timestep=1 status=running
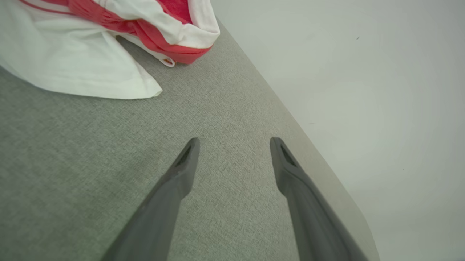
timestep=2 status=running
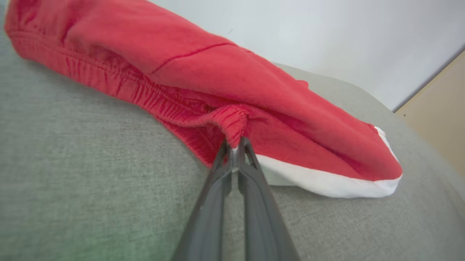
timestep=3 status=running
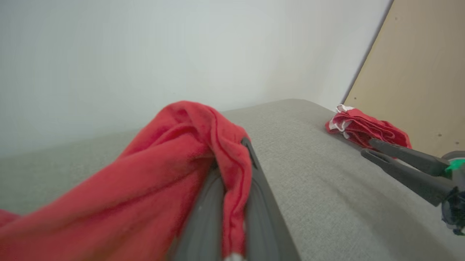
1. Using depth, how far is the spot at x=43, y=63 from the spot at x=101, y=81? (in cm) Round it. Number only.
9
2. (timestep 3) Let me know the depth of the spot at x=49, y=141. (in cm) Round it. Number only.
34
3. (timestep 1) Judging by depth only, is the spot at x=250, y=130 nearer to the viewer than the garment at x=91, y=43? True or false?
False.
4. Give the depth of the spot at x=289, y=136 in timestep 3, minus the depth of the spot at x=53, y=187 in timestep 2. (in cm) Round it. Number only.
28
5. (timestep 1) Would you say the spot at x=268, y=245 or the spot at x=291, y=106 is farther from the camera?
spot at x=291, y=106
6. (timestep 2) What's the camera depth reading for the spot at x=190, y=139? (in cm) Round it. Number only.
12
